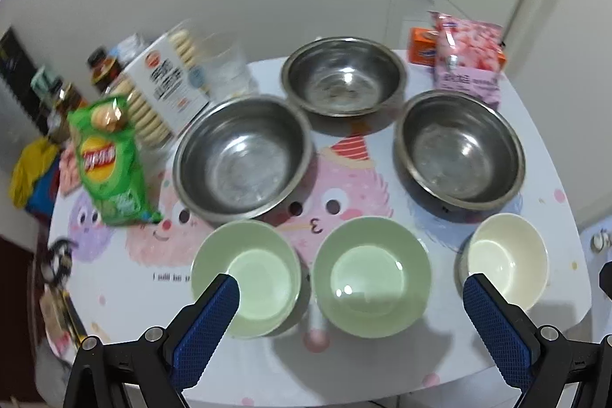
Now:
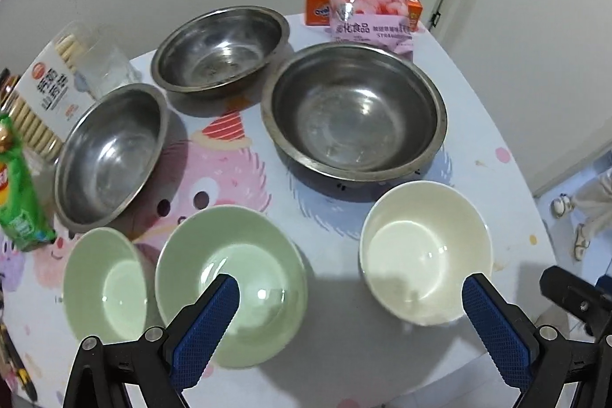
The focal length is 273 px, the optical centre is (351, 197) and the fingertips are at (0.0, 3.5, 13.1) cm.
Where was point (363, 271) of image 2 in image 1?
[460, 276]
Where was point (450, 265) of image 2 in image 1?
[516, 278]
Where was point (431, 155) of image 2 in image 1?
[514, 194]
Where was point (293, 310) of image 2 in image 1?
[415, 301]
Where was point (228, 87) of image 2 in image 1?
[360, 115]
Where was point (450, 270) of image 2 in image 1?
[515, 282]
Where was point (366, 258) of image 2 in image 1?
[465, 267]
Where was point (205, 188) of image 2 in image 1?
[336, 197]
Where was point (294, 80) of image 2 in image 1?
[414, 118]
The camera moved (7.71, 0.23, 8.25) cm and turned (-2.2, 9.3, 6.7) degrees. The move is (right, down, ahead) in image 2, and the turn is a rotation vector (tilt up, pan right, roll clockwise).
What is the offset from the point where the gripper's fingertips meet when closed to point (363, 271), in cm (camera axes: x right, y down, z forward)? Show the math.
Match in image 1: (460, 276)
Lens distortion: too large to triangulate
Depth by eye ≈ 20.0 cm
Right of the camera = (x - centre x) * depth / focal length = (363 - 351) * 20.0 / 273 = 0.9 cm
Down from the camera = (y - centre y) * depth / focal length = (271 - 197) * 20.0 / 273 = 5.4 cm
Offset = (right, down, depth) - fingertips = (0.9, 5.4, 20.0) - (0.0, 3.5, 13.1) = (0.9, 1.9, 6.9) cm
Between the fingers? no
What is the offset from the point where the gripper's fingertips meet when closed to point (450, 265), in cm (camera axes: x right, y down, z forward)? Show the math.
Match in image 1: (516, 278)
Lens distortion: too large to triangulate
Depth by eye ≈ 25.0 cm
Right of the camera ≈ 9.7 cm
Down from the camera ≈ 6.6 cm
Offset = (right, down, depth) - fingertips = (9.7, 6.6, 25.0) - (0.0, 3.5, 13.1) = (9.7, 3.1, 11.9) cm
Between the fingers? no
